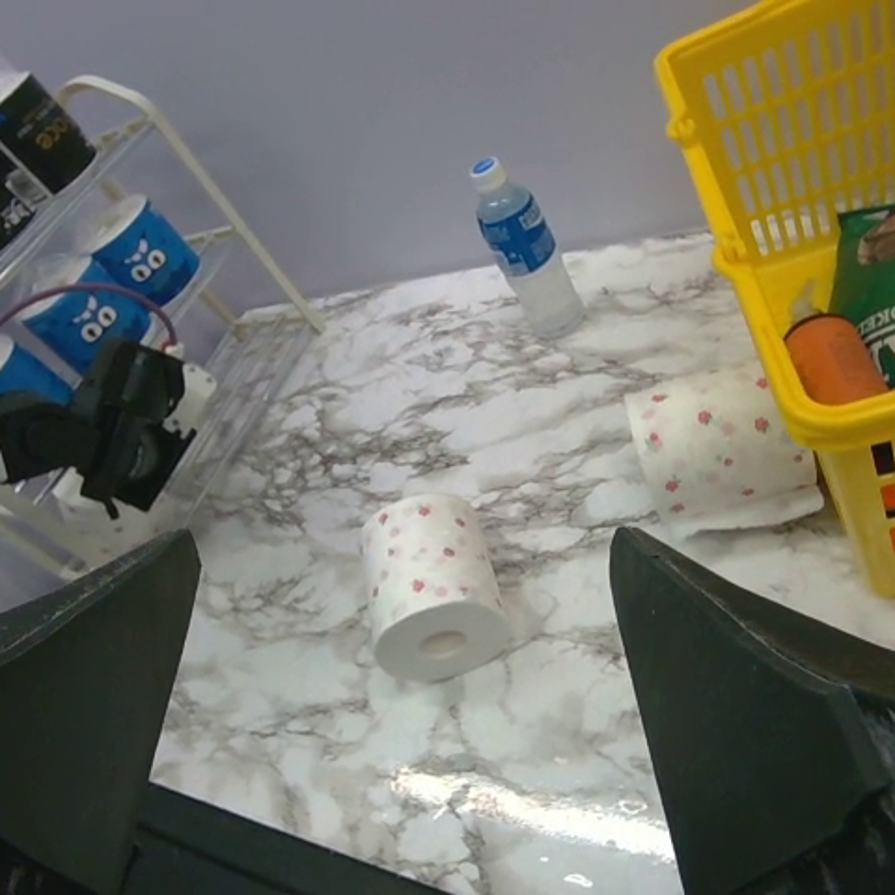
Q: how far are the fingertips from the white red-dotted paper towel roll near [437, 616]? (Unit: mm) 414
